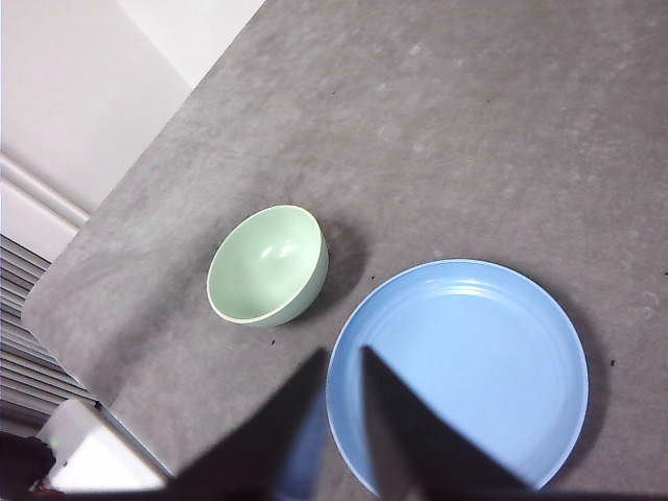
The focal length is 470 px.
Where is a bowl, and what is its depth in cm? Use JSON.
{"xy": [266, 265], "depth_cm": 53.4}
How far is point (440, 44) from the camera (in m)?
0.609
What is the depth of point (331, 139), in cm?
60.7
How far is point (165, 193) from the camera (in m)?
0.710
